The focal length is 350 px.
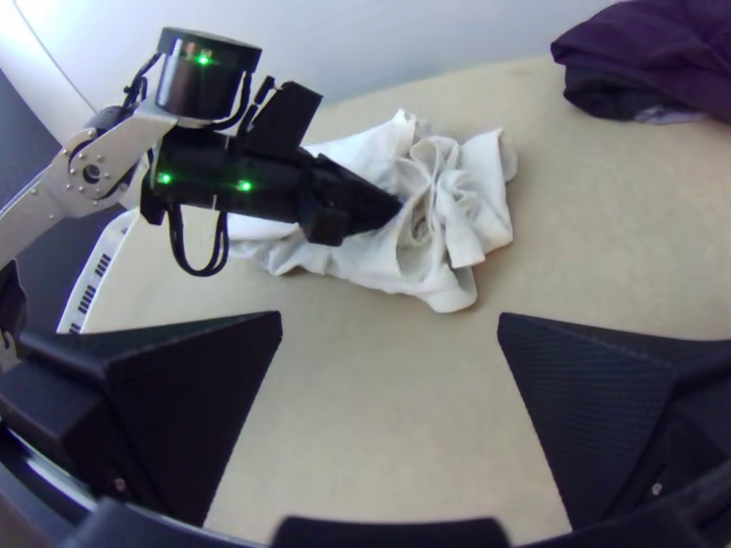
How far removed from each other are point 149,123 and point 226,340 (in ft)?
0.641

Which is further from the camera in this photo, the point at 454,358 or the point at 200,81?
the point at 454,358

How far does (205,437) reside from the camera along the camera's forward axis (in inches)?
2.67

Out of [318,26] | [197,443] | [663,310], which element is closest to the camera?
[197,443]

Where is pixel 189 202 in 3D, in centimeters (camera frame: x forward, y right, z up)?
(23.4, -13.3, 5.0)

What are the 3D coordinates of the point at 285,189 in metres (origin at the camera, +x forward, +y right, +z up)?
(0.251, -0.060, 0.062)

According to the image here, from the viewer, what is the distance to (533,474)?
0.568 ft

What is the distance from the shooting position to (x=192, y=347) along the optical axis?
0.066m

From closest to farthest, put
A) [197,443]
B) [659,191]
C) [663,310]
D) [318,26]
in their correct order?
1. [197,443]
2. [663,310]
3. [659,191]
4. [318,26]

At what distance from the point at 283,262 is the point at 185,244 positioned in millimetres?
293

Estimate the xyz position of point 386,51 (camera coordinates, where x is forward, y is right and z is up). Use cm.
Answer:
(54.6, 3.2, 40.7)

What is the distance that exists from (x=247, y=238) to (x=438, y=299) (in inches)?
8.72

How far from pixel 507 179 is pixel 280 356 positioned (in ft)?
0.874

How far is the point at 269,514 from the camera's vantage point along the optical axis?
9.30 inches

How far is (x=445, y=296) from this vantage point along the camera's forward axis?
0.253 m

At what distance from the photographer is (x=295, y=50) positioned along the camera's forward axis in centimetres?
58.4

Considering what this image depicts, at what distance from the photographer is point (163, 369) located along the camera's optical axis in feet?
0.186

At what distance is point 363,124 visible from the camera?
1.517 ft

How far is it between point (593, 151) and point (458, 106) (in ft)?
0.615

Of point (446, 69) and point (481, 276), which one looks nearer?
point (481, 276)

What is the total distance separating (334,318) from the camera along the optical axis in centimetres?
31.2

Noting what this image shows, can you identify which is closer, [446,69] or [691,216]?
[691,216]

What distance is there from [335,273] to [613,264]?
241 mm
